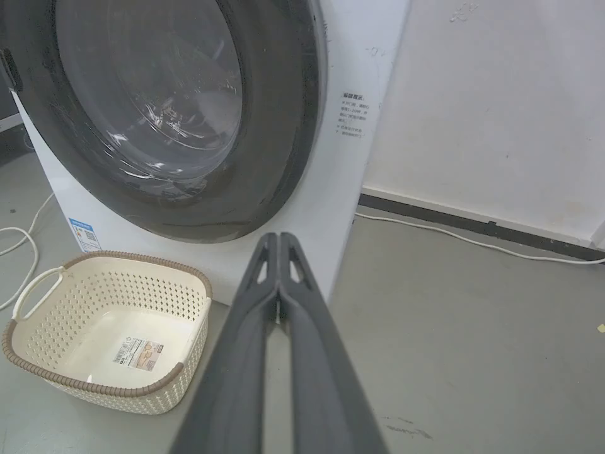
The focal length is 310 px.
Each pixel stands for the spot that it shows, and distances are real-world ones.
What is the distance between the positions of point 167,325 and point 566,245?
108.2 centimetres

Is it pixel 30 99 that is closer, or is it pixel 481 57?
pixel 30 99

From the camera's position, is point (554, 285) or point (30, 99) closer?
point (30, 99)

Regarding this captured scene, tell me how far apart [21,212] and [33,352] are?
0.63m

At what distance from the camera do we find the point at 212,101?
1.423ft

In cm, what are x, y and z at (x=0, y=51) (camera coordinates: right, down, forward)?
(-43.2, -25.4, 37.8)

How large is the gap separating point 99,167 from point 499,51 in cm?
85.9

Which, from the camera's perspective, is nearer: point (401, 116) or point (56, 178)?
point (56, 178)

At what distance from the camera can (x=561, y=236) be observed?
0.91 m

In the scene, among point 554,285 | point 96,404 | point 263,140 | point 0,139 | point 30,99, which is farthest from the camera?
point 0,139

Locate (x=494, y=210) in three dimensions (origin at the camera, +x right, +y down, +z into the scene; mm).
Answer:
(545, -46, 929)

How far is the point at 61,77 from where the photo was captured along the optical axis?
41.7 centimetres

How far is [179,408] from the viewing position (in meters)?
0.51

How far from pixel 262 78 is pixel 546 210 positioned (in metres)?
0.92

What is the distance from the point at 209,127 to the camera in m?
0.46

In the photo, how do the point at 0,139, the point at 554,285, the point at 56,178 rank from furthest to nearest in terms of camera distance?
the point at 0,139
the point at 554,285
the point at 56,178

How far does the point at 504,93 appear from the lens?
0.75 meters

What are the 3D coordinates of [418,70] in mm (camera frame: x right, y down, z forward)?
(281, -381, 771)

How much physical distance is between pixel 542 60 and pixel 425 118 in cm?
25.8

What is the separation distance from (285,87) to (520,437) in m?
0.69

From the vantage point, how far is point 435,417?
56.9cm

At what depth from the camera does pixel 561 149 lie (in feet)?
2.60

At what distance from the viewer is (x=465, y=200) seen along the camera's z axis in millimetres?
931
